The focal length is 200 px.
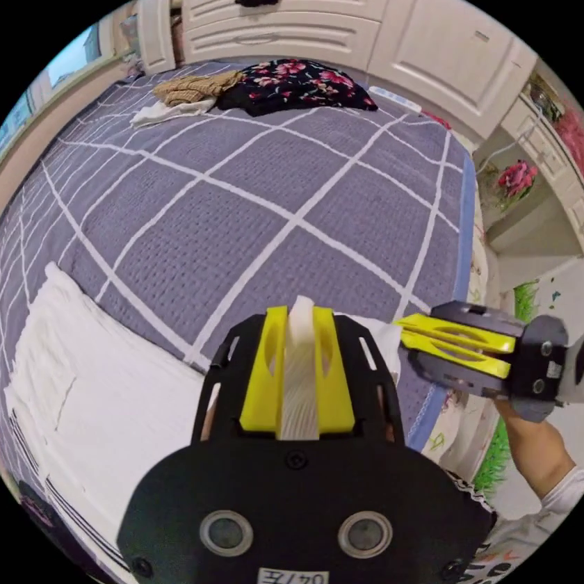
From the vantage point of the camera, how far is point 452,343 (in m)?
0.13

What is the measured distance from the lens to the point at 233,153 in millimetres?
231

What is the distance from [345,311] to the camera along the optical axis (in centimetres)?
16.6

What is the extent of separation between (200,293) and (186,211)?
10.2cm

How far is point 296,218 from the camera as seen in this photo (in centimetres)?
19.6

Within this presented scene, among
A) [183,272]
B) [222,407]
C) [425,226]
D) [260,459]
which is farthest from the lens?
[425,226]

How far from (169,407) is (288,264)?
15.7 cm

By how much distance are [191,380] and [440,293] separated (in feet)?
0.85

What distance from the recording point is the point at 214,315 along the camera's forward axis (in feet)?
0.51

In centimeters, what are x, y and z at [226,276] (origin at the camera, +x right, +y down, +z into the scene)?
(-5.8, -1.4, 16.8)

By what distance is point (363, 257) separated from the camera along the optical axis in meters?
0.19

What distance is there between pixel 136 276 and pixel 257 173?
7.06 inches

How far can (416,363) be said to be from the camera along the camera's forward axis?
0.15 metres

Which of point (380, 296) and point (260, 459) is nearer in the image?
point (260, 459)

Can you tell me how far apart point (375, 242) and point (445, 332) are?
11.3cm

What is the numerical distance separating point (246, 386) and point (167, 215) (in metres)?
0.21

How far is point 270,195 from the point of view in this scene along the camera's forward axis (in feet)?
0.67

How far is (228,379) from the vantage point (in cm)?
7.3

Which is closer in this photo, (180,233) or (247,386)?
(247,386)

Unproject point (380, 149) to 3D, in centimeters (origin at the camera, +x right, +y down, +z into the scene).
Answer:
(14.7, -24.6, 26.6)

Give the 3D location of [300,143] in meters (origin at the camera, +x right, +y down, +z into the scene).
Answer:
(0.011, -0.223, 0.249)

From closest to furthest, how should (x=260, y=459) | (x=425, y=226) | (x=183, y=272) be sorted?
(x=260, y=459) → (x=183, y=272) → (x=425, y=226)
